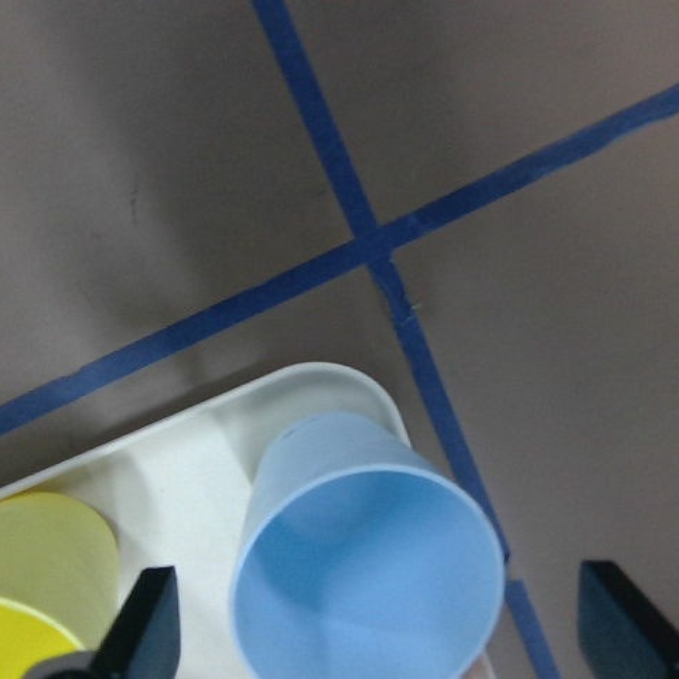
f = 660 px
Prompt: Given the gripper's current pointing direction, how far ahead of the fingertips is the cup located at <19, 590>? In cm, please.
Response: 2.1

Prompt: Which way should I jog the tool to line it up with the cup located at <19, 590>, left or right?
Response: left

Prompt: Relative to the claw's center line in the wrist camera, how far up or down is the cup located at <19, 590>? In cm, please. Count down as positive.
Response: 1.5

